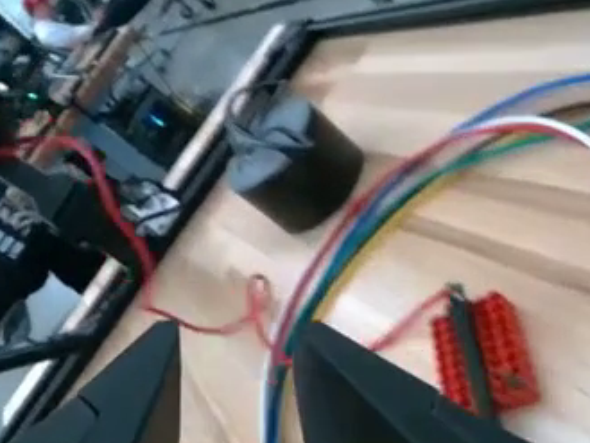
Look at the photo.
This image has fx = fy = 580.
Q1. Find the depth of the spot at pixel (576, 187). I need it in metres.
A1. Its depth is about 0.374 m.

Q2. Which one's further back, the spot at pixel (126, 289) or the spot at pixel (286, 266)?
A2. That's the spot at pixel (126, 289).

Q3. Answer this for the image: the spot at pixel (2, 255) closer to the camera than the spot at pixel (85, 0)? Reply YES or NO.
A3. YES

